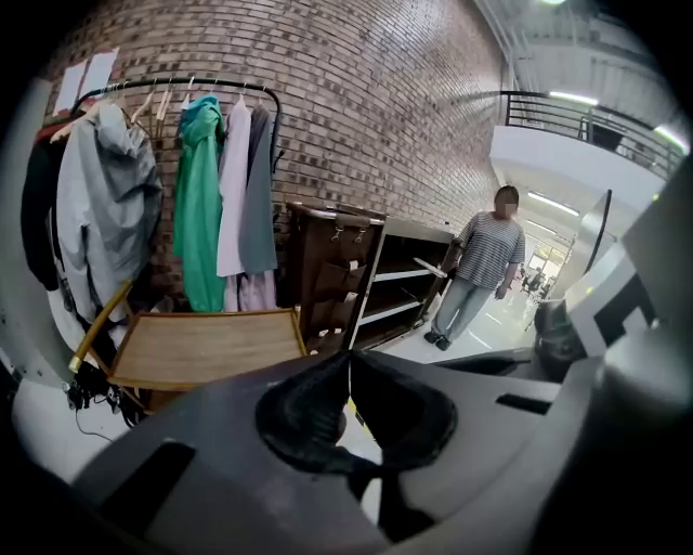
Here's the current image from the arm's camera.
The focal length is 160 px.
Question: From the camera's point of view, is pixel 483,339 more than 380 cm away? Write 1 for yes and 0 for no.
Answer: 0

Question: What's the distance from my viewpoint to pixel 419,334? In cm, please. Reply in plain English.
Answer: It's about 171 cm away.

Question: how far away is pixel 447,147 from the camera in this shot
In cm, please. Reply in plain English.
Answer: Maybe 128 cm.

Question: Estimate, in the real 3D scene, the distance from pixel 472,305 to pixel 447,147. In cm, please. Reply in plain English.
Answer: I get 161 cm.

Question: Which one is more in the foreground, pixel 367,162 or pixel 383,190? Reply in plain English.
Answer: Pixel 367,162 is nearer.

